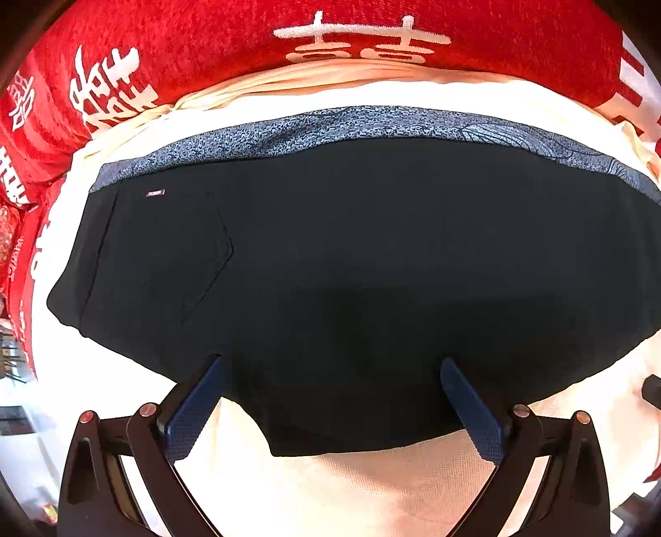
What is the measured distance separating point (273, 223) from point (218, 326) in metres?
0.066

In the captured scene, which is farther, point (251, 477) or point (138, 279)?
point (138, 279)

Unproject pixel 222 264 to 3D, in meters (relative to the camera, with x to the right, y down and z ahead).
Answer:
(-0.065, -0.009, 0.139)

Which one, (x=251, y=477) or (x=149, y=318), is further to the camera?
(x=149, y=318)

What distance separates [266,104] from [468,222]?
201 mm

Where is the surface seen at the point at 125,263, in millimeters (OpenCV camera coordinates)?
(-164, -13, 151)

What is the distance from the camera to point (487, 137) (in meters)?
0.134

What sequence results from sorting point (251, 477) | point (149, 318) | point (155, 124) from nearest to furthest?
point (251, 477) → point (149, 318) → point (155, 124)

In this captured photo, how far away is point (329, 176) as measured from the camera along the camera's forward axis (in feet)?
0.471

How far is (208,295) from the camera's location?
0.445ft

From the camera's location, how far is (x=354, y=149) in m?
0.147

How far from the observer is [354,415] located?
10.2 cm

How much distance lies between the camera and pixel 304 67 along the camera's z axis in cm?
17.7

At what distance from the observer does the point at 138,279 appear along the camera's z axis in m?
0.146

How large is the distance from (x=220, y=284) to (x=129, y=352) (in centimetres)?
9.7

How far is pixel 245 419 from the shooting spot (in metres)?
0.123

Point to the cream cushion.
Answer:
(393, 496)

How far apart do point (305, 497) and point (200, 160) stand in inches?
9.77
